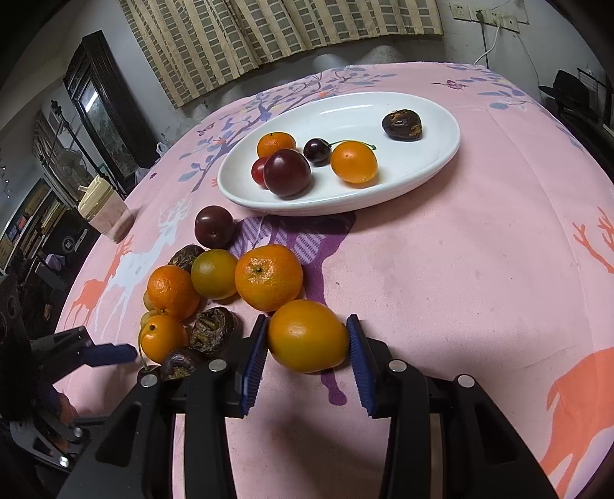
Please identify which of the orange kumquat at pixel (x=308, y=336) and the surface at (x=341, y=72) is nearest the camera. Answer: the orange kumquat at pixel (x=308, y=336)
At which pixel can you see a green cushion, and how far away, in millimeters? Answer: no green cushion in view
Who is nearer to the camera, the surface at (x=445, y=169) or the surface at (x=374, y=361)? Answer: the surface at (x=374, y=361)
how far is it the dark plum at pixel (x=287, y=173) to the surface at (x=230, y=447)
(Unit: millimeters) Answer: 197 millimetres
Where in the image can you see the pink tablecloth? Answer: (x=461, y=269)
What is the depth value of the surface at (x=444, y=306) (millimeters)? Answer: 112 millimetres
